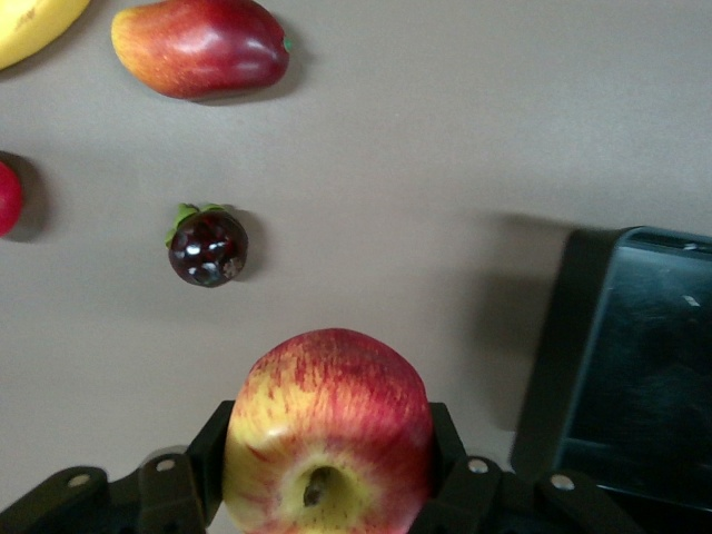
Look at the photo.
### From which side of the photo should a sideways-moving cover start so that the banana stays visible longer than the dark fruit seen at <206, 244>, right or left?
right

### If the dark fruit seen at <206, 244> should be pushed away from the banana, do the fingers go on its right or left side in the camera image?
left

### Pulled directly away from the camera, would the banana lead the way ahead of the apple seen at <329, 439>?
yes

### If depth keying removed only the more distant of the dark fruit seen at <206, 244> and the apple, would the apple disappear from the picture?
no

